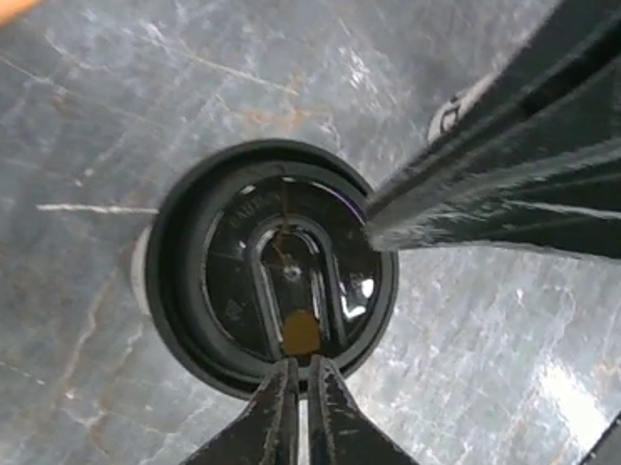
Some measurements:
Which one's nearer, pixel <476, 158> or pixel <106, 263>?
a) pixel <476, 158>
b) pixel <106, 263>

a

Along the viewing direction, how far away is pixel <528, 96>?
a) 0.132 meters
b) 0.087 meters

a

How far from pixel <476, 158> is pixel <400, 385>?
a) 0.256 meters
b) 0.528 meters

a

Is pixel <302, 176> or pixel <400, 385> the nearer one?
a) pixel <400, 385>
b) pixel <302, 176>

b

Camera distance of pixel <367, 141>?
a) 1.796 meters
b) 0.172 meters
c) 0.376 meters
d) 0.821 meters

c

